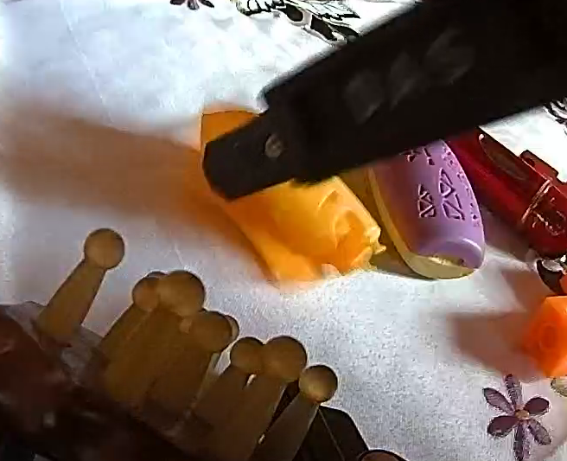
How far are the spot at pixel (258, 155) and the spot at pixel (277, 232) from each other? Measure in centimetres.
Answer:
My estimate is 2.7 cm.
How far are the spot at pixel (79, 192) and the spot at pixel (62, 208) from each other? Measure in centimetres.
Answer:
My estimate is 0.9 cm.
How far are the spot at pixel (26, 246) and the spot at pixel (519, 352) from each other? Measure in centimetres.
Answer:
My estimate is 16.4 cm.
